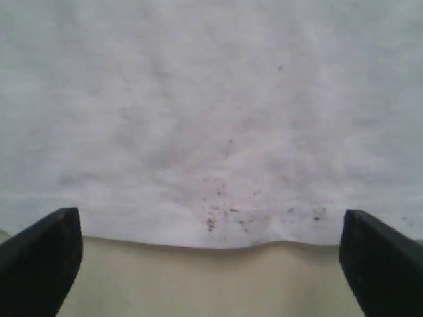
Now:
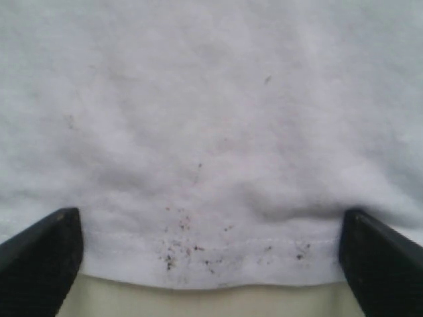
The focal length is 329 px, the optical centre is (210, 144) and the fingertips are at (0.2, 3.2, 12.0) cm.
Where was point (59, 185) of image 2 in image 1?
[116, 167]
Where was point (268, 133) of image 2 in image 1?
[282, 112]
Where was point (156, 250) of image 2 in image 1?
[198, 215]
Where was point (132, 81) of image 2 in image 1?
[171, 76]
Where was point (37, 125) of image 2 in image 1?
[97, 117]
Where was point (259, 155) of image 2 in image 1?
[277, 130]
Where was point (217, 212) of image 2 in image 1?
[247, 179]
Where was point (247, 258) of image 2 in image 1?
[273, 218]
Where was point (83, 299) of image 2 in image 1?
[137, 265]
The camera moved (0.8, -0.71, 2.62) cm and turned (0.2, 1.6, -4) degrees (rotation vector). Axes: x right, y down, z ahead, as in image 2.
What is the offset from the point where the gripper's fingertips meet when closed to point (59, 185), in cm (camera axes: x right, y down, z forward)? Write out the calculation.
Match in image 1: (116, 167)
Lens distortion: small
Without the rotation = (116, 167) rotated by (-0.2, -1.6, 4) degrees = (105, 161)
Disparity in x = 105 − 59 = 46 px
Pixels from centre = 105 − 210 = -105 px
Depth = (focal length × move right − pixels from centre × move ahead) ÷ disparity = (329 × 0.8 − (-105) × 2.62) ÷ 46 = (263.2 − (-275.1)) ÷ 46 = 538.3 ÷ 46 = 11.7 cm
Right of the camera = (x − centre x) × depth ÷ focal length = (59 − 210) × 11.7 ÷ 329 = -5.4 cm
Down from the camera = (y − centre y) × depth ÷ focal length = (185 − 144) × 11.7 ÷ 329 = 1.5 cm
From the fingertips = (right, down, depth) − fingertips = (-5.4, 1.5, 11.7) − (0.2, 3.2, 12.0) = (-5.6, -1.7, -0.3) cm
Is that point where the fingertips would close? no
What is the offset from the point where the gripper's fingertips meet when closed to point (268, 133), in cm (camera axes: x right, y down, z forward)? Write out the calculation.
Match in image 1: (282, 112)
Lens distortion: small
Without the rotation = (282, 112) rotated by (-0.2, -1.6, 4) degrees = (274, 118)
Disparity in y = 118 − 133 = -15 px
Pixels from centre = 118 − 144 = -26 px
Depth = (focal length × move down − pixels from centre × move ahead) ÷ disparity = (329 × (-0.71) − (-26) × 2.62) ÷ (-15) = (-233.59 − (-68.12)) ÷ (-15) = -165.47 ÷ (-15) = 11.0 cm
Right of the camera = (x − centre x) × depth ÷ focal length = (268 − 210) × 11.0 ÷ 329 = 1.9 cm
Down from the camera = (y − centre y) × depth ÷ focal length = (133 − 144) × 11.0 ÷ 329 = -0.4 cm
From the fingertips = (right, down, depth) − fingertips = (1.9, -0.4, 11.0) − (0.2, 3.2, 12.0) = (1.7, -3.6, -1.0) cm
Is that point where the fingertips would close? no
